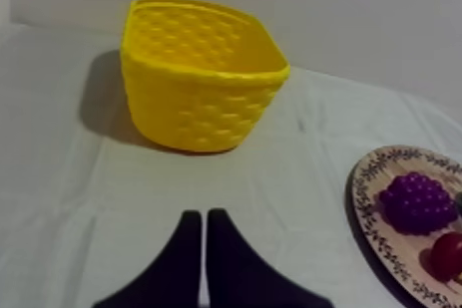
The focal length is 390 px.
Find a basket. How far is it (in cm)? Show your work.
Pixel: (217, 101)
Edge pixels: (122, 61), (275, 92)
Apparent size = sqrt((275 - 122)^2 + (92 - 61)^2) = 156 px
Actual size ≈ 16.8 cm
Depth = focal length * actual size / apparent size = 390 * 16.8 / 156 = 42.0 cm
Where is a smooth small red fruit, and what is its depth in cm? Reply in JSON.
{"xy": [451, 252], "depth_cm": 33.5}
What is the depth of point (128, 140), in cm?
45.2
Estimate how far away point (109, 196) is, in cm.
37.6
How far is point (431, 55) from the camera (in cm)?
67.2
